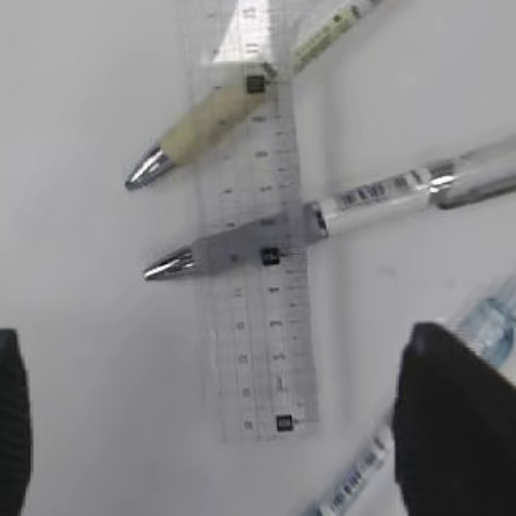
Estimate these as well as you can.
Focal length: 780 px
[request] In this picture, the yellowish pen located at x=343, y=5 is left of the gripper or right?
[reply] Right
[request] Looking at the wrist camera feed, what's the up/down separation between the blue pen located at x=354, y=484 and the gripper's pointing line?
[reply] 10.6 centimetres down
[request] Gripper needs to go left or right to reach the blue pen located at x=354, y=484?
[reply] Right
[request] Would the hand remain short of the blue pen located at x=354, y=484 following a 4 centimetres forward move along its axis?
[reply] Yes
[request] Am I supposed to move up or down in my camera frame to point at the yellowish pen located at x=343, y=5?
[reply] Up
[request] remaining TCP advance to the yellowish pen located at x=343, y=5?
[reply] 12.1 centimetres
